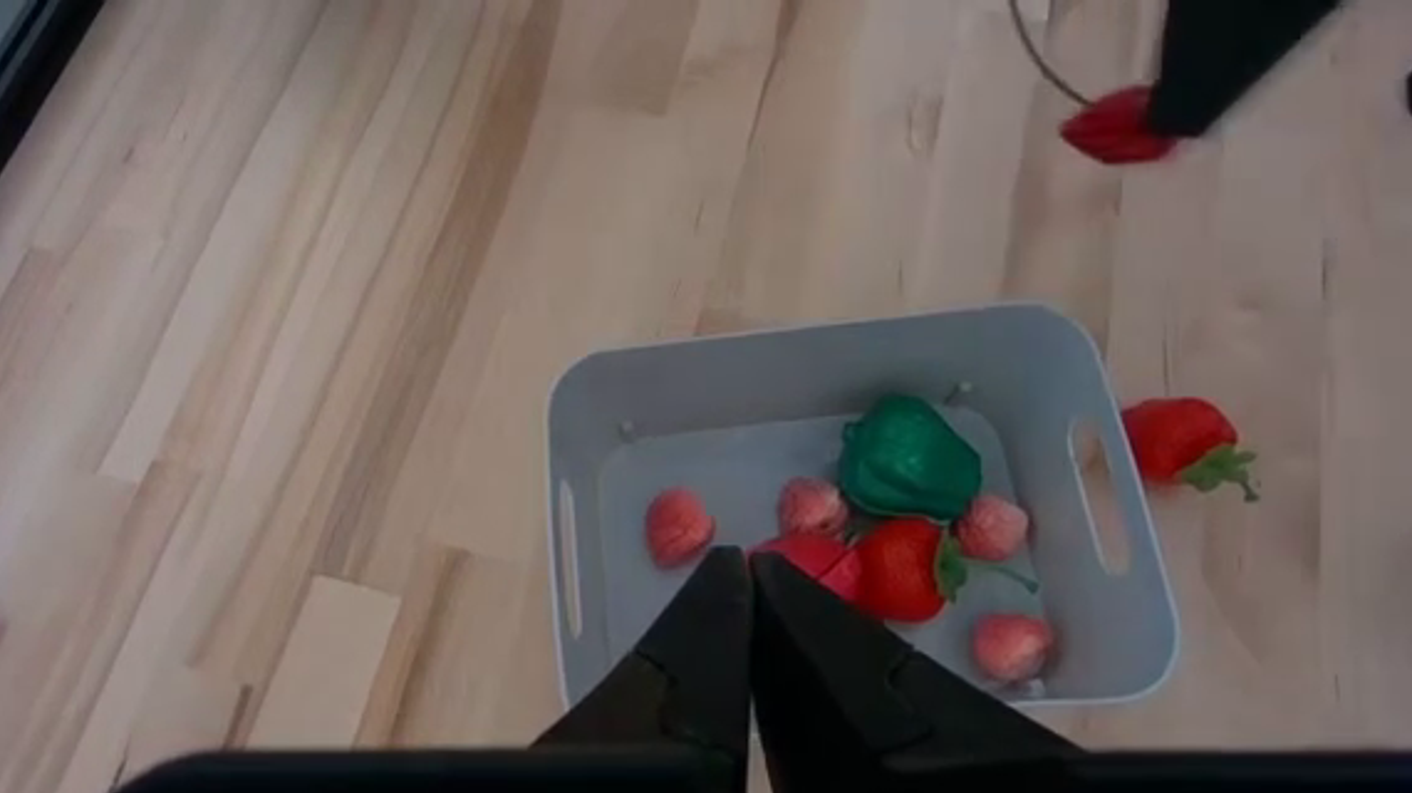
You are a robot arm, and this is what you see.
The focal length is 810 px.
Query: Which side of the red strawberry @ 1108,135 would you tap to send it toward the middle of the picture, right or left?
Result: Right
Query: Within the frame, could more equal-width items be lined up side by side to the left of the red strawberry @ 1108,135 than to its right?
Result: Yes
